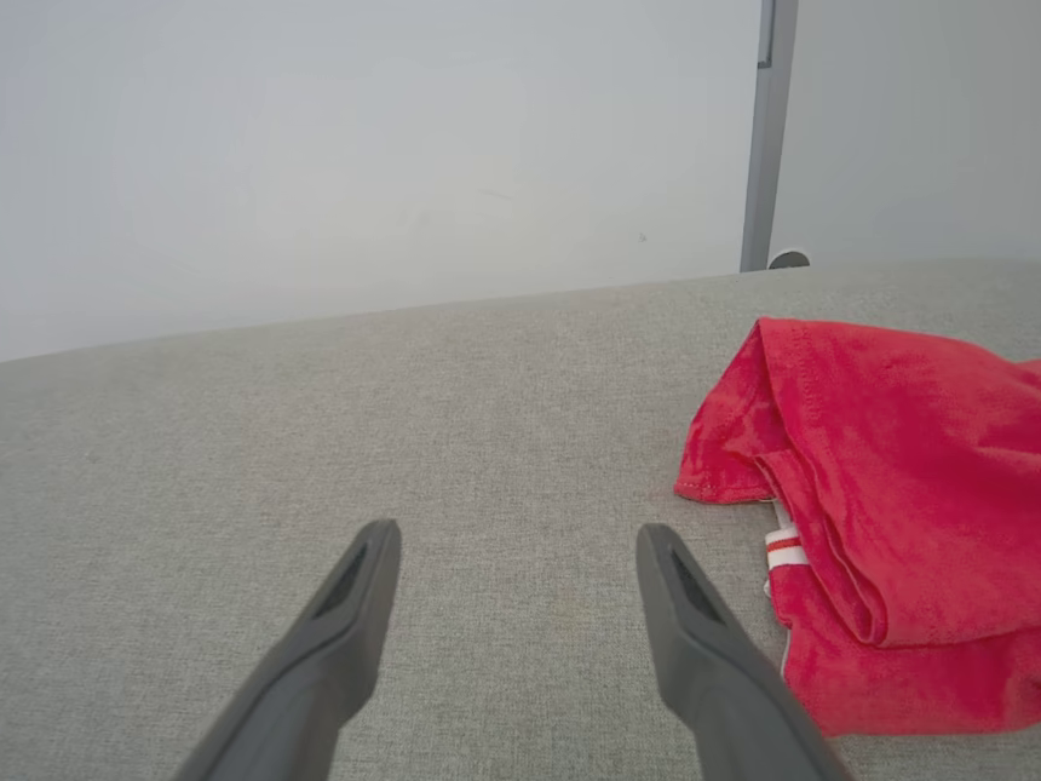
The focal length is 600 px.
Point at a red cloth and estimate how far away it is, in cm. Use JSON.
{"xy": [1036, 504], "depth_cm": 19.0}
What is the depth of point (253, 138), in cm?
59.5
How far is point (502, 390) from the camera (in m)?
0.355
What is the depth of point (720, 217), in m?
0.618
